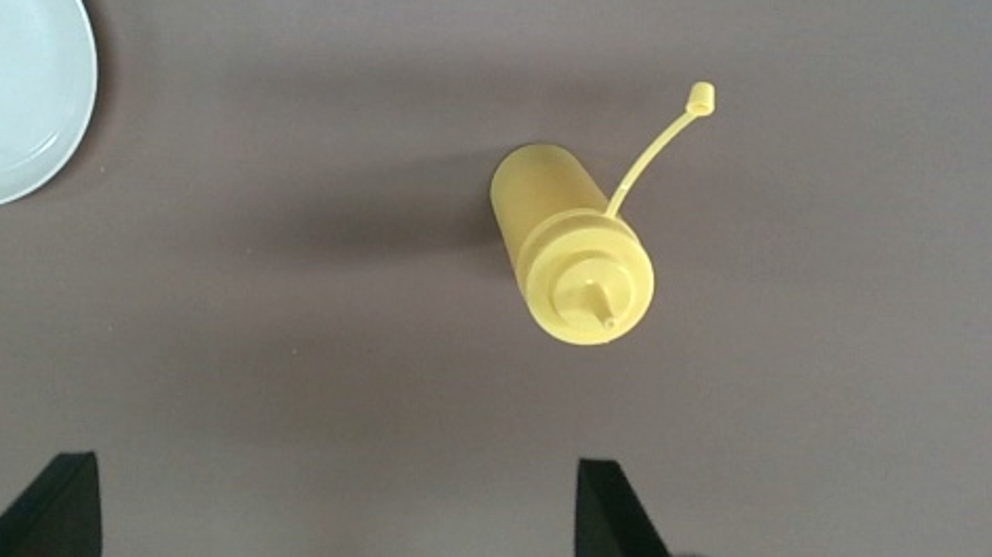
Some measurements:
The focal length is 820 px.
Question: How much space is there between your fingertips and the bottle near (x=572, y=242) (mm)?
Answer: 241 mm.

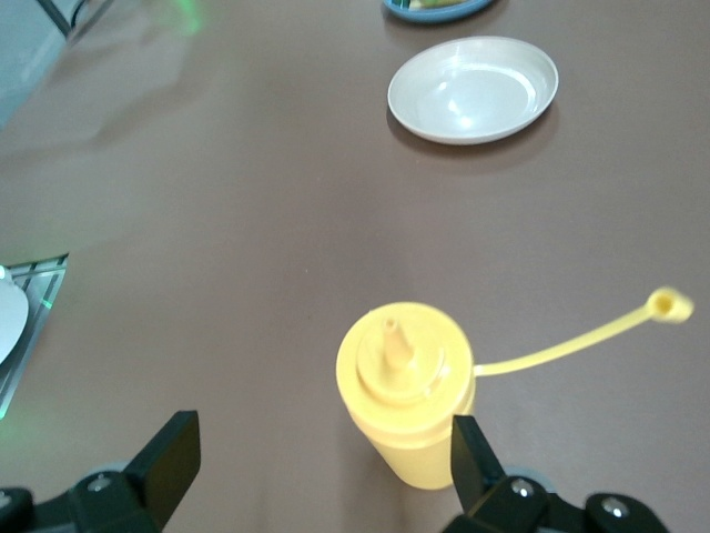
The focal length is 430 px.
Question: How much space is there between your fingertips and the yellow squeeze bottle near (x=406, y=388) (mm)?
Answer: 34 mm.

